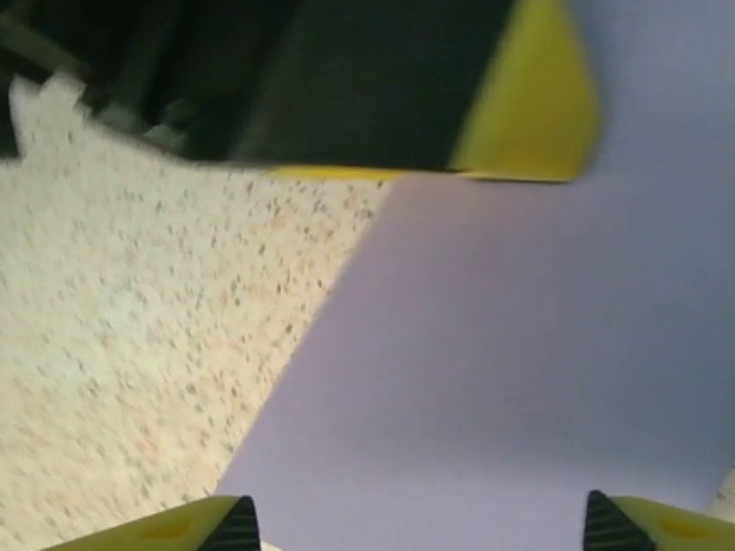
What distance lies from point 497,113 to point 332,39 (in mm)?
29

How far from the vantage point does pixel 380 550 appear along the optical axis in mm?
202

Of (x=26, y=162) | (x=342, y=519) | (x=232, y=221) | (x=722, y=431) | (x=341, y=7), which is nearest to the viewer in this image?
(x=341, y=7)

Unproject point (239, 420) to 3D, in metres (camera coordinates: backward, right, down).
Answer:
(-0.240, -0.045, 0.052)

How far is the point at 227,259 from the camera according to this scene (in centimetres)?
25.5

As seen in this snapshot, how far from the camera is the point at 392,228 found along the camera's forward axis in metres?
0.216

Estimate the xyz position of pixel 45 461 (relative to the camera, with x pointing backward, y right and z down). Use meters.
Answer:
(-0.288, -0.136, 0.079)

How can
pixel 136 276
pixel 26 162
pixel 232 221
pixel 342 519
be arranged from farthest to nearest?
pixel 26 162, pixel 136 276, pixel 232 221, pixel 342 519

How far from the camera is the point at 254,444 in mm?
230

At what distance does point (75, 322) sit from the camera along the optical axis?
293mm

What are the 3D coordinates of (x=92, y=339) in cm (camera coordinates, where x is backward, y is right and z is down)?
(-28.6, -11.4, 2.7)

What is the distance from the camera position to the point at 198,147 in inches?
4.21

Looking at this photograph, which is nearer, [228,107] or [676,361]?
[228,107]

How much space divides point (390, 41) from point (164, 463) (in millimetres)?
201

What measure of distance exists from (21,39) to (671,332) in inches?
6.11

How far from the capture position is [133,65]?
10.5cm

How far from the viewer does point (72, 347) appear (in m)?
0.291

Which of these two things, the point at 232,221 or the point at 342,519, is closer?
the point at 342,519

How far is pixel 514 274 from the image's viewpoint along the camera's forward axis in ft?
0.632

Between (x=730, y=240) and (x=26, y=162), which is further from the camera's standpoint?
(x=26, y=162)

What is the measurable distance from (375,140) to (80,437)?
0.228 m

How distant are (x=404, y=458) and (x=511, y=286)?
6.2 centimetres

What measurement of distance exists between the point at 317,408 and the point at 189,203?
10.4 centimetres
